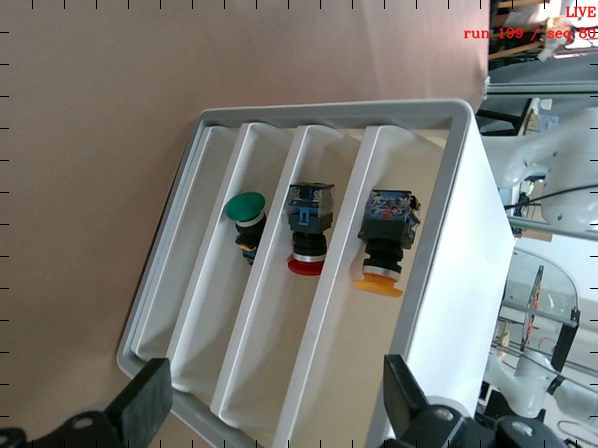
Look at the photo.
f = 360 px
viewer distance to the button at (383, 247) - 272 mm
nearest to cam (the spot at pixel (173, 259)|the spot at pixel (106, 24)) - The spot at pixel (106, 24)
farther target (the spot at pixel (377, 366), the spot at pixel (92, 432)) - The spot at pixel (377, 366)
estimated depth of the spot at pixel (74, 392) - 350 mm
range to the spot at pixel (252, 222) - 339 mm
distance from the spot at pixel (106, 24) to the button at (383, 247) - 303 mm
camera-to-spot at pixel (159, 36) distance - 350 mm
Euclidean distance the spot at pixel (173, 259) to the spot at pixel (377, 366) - 232 mm
